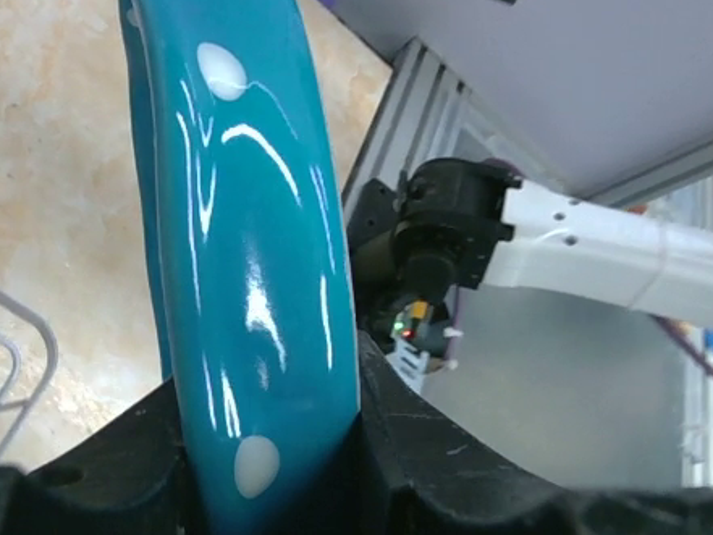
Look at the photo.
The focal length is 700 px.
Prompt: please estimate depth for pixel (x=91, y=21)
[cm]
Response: 50.7 centimeters

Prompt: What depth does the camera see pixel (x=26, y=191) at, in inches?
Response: 17.1 inches

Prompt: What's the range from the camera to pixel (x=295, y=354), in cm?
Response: 8.6 centimeters

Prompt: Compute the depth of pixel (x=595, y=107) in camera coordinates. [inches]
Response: 30.6 inches

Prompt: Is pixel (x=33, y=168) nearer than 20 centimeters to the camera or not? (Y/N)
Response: N

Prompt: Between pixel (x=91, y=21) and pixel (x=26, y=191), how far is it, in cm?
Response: 15.5 centimeters

